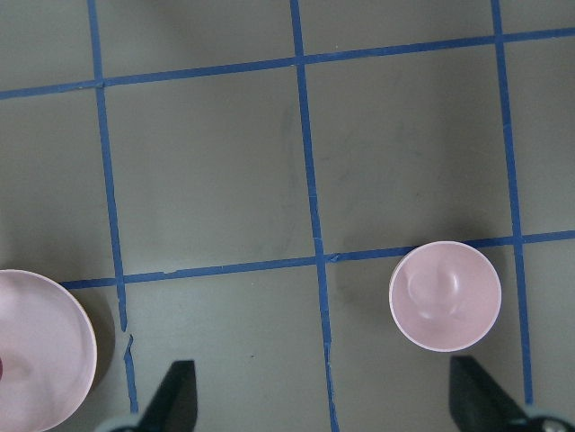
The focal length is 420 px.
Prompt: Estimate the real-world distance between the bowl @ <444, 295> and the point at <514, 194>.
Response: 14.4 cm

Prompt: Estimate the real-world distance between the point at <261, 385> and the point at <60, 88>.
Response: 42.9 cm

Prompt: Estimate the real-world distance between the point at <493, 157> and the point at <295, 396>.
Response: 36.8 cm

Prompt: Estimate the real-world distance between the point at <120, 192> and the point at <82, 216>.
Response: 5.5 cm

Prompt: If I'm looking through this camera, how far away is the bowl @ <444, 295>?
Response: 49.4 cm

Prompt: Can you tell how far the point at <514, 194> is from the camera?
Response: 49.1 cm

Prompt: what is distance of the point at <120, 192> to the camera
Response: 50.0 cm

